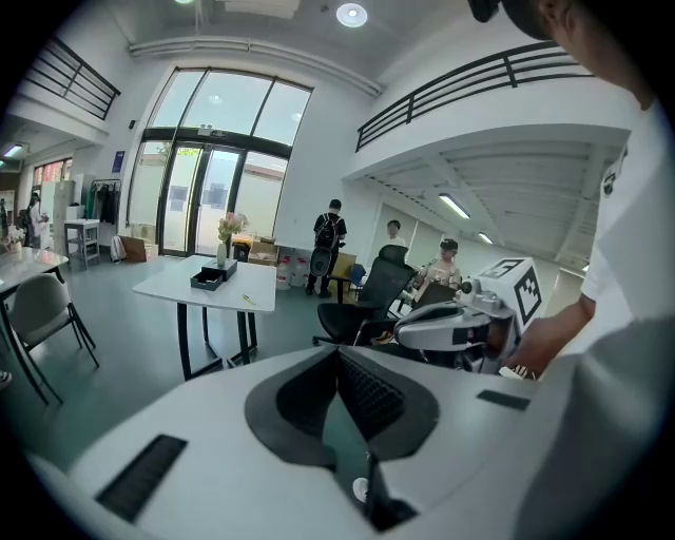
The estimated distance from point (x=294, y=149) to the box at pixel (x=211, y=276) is 10.8 feet.
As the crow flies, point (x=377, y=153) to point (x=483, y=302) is 9.3 feet.
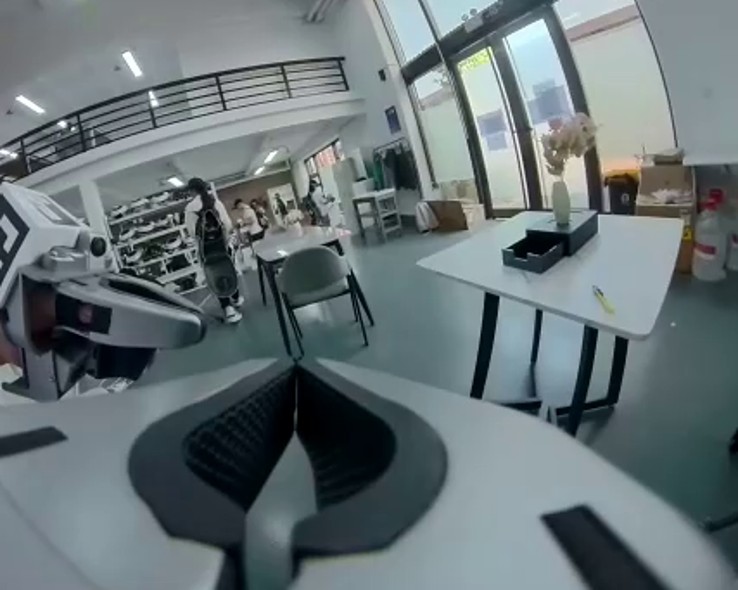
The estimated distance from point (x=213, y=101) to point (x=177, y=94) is 2.2 feet.
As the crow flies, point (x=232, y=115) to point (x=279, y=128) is 2.9 feet.
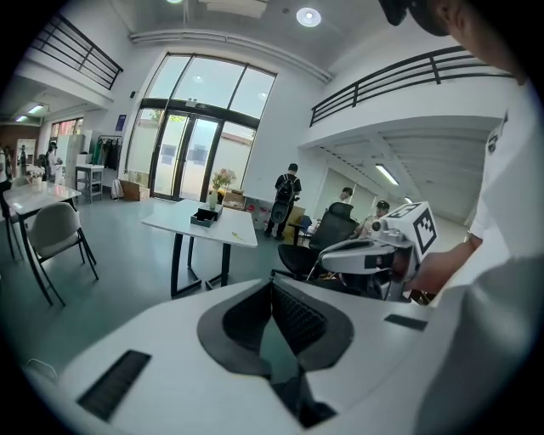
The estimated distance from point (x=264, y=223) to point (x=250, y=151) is 6.5 feet.
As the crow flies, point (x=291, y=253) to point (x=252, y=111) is 12.3 feet.
